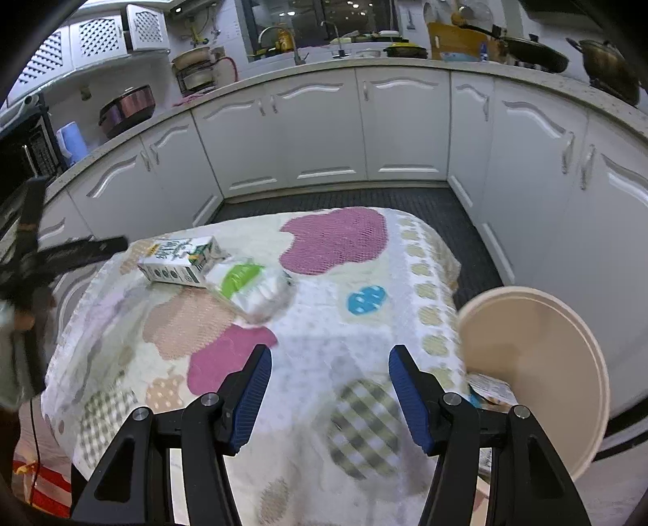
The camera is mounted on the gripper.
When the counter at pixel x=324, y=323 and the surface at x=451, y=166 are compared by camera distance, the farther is the surface at x=451, y=166.
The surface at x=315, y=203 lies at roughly 131 cm from the camera.
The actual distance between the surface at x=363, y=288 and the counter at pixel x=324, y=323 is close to 5 cm.
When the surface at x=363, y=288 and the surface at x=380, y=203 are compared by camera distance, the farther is the surface at x=380, y=203.
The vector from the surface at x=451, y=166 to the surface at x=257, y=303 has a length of 133 cm.
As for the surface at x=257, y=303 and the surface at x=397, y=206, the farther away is the surface at x=397, y=206.
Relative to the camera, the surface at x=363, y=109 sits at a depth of 99 cm.
